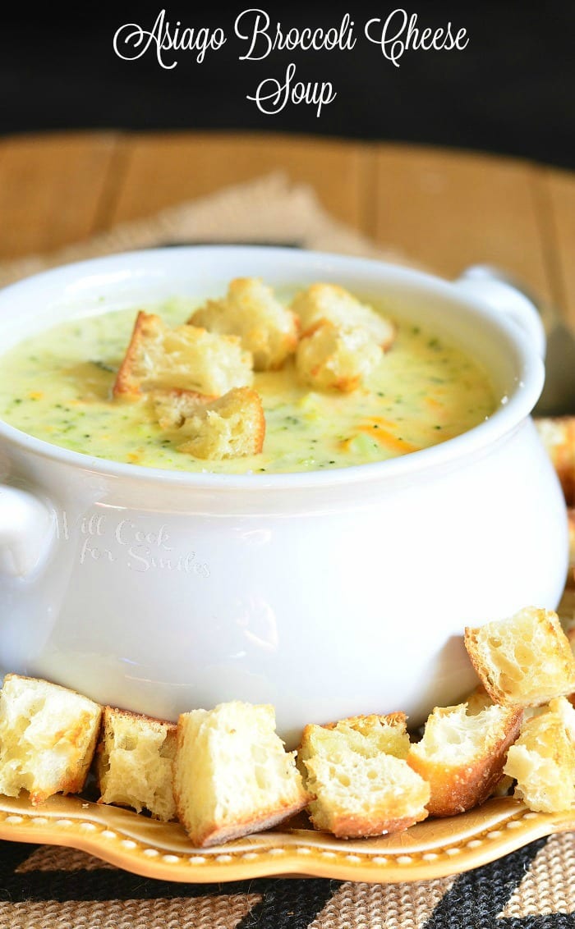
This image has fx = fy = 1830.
how wide would u say the crusty bread piece @ x=233, y=773 is 2.8 cm
